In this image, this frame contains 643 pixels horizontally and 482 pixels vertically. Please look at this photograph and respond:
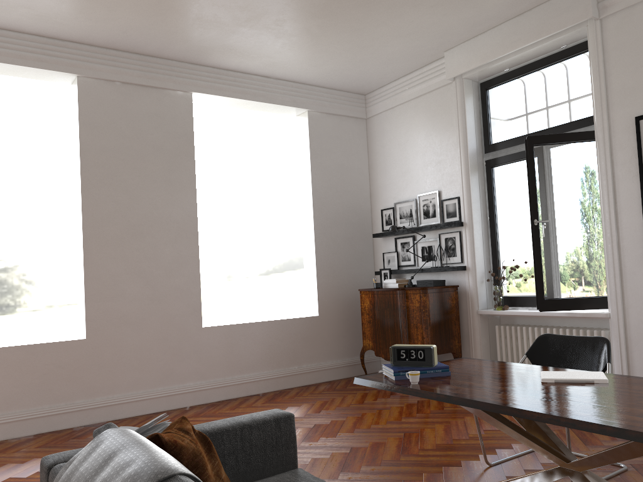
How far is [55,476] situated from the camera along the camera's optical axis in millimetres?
2259

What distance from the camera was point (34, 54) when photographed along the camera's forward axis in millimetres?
5635

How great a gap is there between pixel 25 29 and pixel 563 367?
5773mm

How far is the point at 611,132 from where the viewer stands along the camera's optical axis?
5.16 meters

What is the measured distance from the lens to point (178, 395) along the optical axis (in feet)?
20.6

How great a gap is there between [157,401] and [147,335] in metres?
0.73

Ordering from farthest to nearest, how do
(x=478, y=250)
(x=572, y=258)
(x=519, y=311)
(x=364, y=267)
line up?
(x=364, y=267) > (x=478, y=250) > (x=519, y=311) > (x=572, y=258)

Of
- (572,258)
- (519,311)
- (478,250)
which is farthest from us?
(478,250)

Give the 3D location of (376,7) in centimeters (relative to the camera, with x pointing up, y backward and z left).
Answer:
(241, -547, -54)

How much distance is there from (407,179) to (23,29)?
4.69m

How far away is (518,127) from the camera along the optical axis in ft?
20.7

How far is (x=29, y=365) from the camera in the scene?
5.46 m

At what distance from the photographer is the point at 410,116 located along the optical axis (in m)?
7.34

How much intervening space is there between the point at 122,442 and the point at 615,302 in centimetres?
461

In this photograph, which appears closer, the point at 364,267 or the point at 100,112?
the point at 100,112

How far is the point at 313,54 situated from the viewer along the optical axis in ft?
21.4

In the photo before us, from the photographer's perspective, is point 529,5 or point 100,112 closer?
point 529,5

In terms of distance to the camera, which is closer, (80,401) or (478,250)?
(80,401)

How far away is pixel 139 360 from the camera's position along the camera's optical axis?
6061 millimetres

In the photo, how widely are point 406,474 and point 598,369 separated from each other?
1.47 m

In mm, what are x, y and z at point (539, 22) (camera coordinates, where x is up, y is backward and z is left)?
(2313, -5590, -2191)

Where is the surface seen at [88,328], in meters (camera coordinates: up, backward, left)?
(-0.79, -5.80, 2.42)

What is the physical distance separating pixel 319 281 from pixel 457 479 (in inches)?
160
